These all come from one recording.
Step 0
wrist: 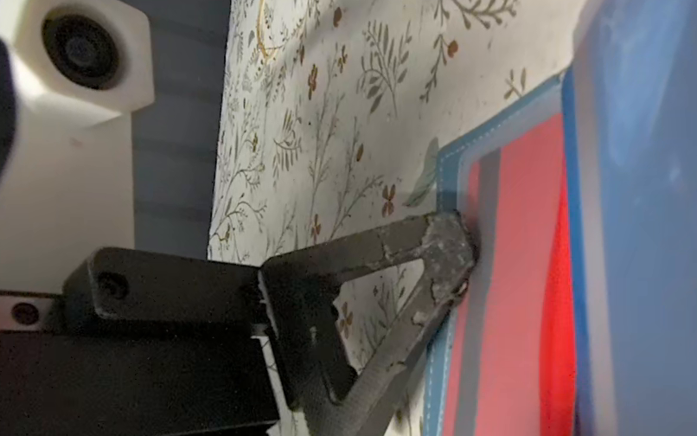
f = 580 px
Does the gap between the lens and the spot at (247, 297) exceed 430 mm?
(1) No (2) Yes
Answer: 1
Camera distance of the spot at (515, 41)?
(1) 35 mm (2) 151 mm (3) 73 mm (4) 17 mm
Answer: 2
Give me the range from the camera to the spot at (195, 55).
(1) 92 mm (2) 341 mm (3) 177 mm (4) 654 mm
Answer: 4
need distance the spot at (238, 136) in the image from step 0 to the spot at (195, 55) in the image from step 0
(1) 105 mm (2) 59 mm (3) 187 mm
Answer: 3
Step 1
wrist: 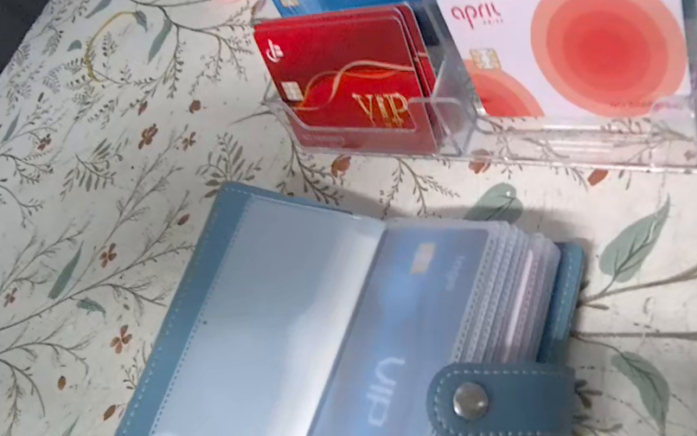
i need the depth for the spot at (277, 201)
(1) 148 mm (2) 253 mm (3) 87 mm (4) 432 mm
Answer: 2
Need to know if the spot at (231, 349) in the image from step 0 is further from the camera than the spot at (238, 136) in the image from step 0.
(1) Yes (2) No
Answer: 2
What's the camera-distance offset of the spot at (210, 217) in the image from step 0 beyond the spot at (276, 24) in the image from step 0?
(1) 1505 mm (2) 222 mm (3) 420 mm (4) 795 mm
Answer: 2
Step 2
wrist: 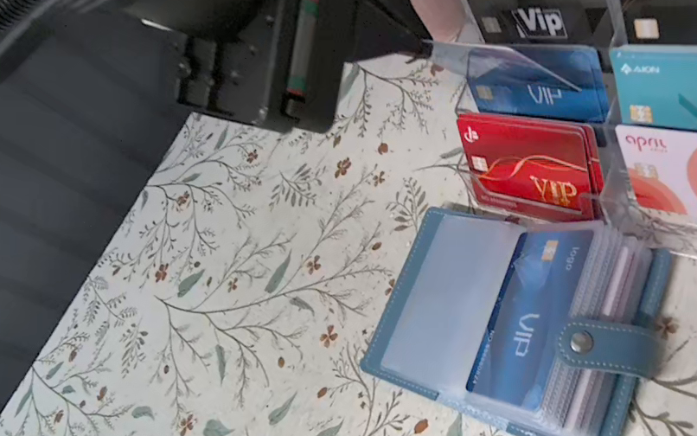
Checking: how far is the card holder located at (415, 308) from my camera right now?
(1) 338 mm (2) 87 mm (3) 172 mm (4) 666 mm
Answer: 1
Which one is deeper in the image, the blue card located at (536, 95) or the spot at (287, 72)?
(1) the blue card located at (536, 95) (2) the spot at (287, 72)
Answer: 1
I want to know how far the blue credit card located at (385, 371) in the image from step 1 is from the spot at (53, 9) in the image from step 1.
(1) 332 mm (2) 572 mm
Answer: 2
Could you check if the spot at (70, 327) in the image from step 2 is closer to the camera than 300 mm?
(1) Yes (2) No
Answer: 2
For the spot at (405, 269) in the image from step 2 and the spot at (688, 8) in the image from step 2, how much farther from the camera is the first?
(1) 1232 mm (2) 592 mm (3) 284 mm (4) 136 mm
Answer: 4
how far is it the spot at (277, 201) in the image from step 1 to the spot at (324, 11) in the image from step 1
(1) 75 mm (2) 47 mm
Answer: 1
